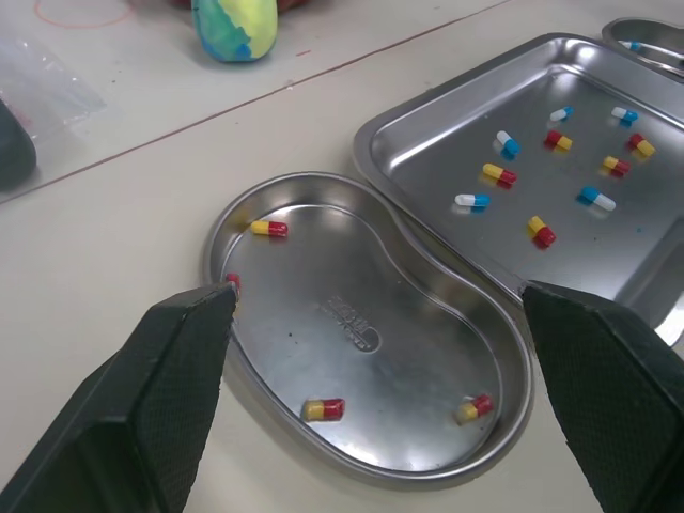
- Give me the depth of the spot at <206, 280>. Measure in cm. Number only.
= 20
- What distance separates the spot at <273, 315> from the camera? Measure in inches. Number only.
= 8
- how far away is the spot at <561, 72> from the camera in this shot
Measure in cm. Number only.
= 39
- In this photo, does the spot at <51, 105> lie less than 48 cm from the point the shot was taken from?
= Yes.
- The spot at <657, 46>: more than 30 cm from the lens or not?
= Yes.
